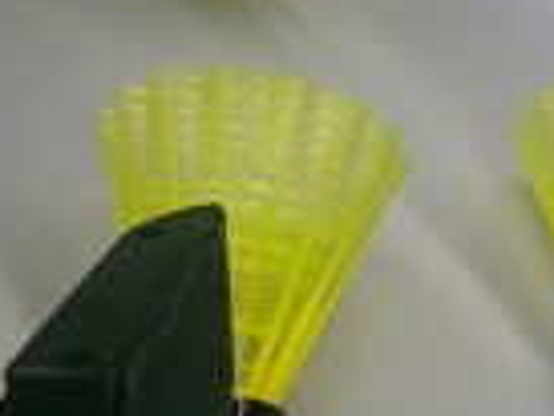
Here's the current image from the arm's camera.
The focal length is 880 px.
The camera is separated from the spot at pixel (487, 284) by 21.7 cm.
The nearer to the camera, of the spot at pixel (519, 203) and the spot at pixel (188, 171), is the spot at pixel (188, 171).
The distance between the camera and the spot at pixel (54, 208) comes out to 21.2 cm.
